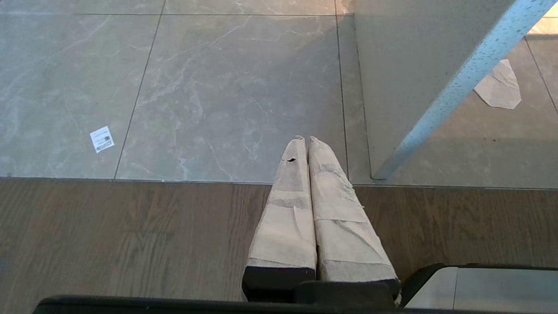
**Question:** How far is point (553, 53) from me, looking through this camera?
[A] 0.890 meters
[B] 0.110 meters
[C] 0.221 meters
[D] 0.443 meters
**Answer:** [A]

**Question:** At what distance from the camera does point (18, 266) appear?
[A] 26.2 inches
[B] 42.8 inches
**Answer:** [A]

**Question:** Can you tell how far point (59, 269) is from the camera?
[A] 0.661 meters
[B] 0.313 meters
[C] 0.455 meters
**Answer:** [A]

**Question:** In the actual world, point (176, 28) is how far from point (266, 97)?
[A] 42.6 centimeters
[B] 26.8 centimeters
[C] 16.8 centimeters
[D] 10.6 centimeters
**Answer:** [A]

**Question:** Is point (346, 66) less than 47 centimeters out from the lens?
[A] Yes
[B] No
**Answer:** [B]

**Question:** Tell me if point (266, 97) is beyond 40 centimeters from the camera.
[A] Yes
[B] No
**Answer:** [A]

